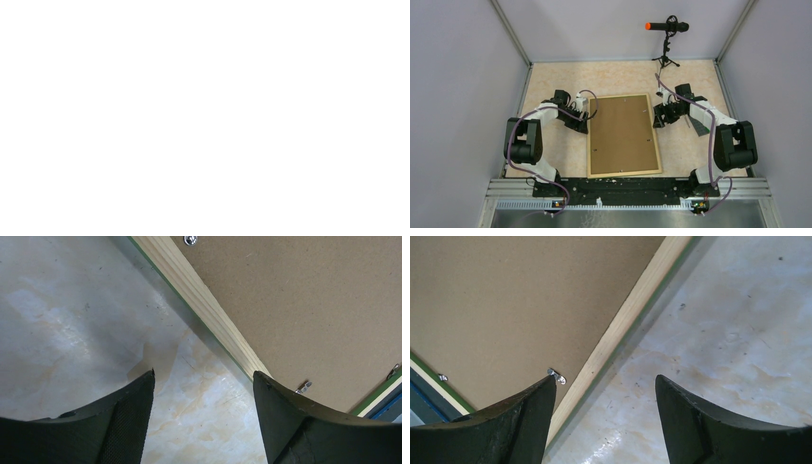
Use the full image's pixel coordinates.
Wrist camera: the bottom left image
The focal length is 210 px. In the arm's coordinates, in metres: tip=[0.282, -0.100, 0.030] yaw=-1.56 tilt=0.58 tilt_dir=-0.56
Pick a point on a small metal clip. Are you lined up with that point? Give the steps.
Small metal clip: at (303, 387)
Going straight down, the gripper lands at: (196, 366)
Offset right in the image ~ 0.111 m
Offset up in the image ~ -0.039 m
Image right, in the arm's axes = (cos(yaw), sin(yaw)) = (cos(-1.56), sin(-1.56)) = (0.011, -1.000)
Image up, in the arm's axes = (-sin(yaw), cos(yaw)) = (1.000, 0.011)
Move = offset right * image right + offset up * image up = 0.111 * (0.011, -1.000) + (-0.039) * (1.000, 0.011) = (-0.038, -0.111) m
New position = tip + move = (0.282, -0.100) + (-0.038, -0.111) = (0.244, -0.211) m
Length of the move = sqrt((-0.038)**2 + (-0.111)**2) = 0.117 m
Lined up (within 0.02 m)? 0.117 >= 0.02, so no
